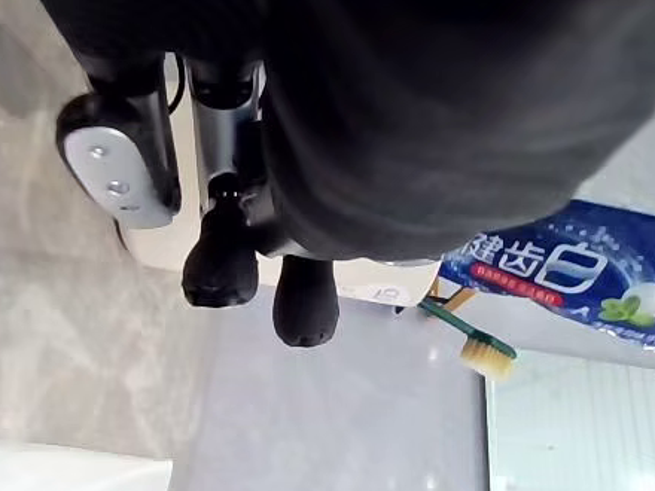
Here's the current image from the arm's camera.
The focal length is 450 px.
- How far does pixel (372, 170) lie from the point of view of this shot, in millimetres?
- Looks like 66 mm.
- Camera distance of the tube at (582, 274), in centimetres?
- Roughly 15.8 cm from the viewpoint.
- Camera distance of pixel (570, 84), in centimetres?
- Pixel (570, 84) sits about 5.2 cm away.
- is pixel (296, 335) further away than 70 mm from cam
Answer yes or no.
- yes
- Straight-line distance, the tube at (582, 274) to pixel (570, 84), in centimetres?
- About 12.4 cm, straight-line.
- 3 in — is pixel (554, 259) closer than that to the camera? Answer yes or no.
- no
